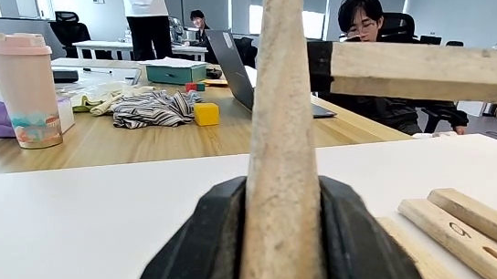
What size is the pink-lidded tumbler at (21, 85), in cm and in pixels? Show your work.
True size ≈ 18.1 cm
Edges: (15, 34), (30, 147)
Size in the image = sqrt((30 - 15)^2 + (147 - 34)^2) = 114 px
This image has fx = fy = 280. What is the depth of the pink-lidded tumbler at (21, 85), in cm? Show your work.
Distance = focal length * true size / size in the image = 280 * 18.1 / 114 = 44.5 cm
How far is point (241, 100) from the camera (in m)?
0.823
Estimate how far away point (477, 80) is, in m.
0.130
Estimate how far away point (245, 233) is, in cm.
7.1
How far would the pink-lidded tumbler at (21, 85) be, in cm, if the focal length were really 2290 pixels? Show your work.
Distance = focal length * true size / size in the image = 2290 * 18.1 / 114 = 363.6 cm
